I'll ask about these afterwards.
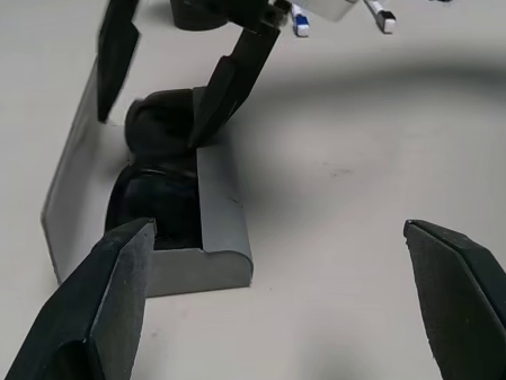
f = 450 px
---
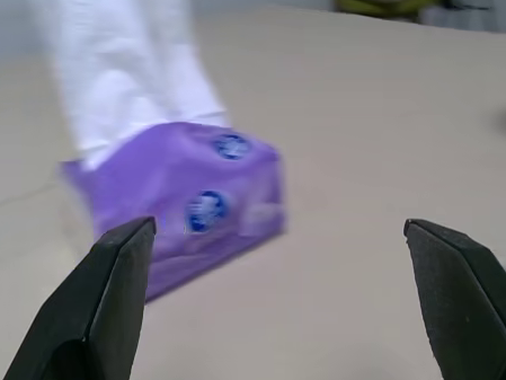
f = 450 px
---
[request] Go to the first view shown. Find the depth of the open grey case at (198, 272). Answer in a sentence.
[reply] It's roughly 19.4 centimetres from the lens.
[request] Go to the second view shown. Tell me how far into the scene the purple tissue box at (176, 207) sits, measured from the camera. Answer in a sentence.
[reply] That's 24.1 centimetres.
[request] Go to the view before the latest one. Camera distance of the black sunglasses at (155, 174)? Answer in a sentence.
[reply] The black sunglasses at (155, 174) sit about 22.9 centimetres away.
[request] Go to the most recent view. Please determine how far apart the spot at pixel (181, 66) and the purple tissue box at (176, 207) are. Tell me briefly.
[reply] Around 10.4 centimetres.
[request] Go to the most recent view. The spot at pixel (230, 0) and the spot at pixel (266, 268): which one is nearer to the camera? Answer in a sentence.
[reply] That's the spot at pixel (266, 268).
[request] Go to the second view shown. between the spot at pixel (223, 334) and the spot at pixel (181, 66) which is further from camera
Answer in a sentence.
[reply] The spot at pixel (181, 66) is further away.
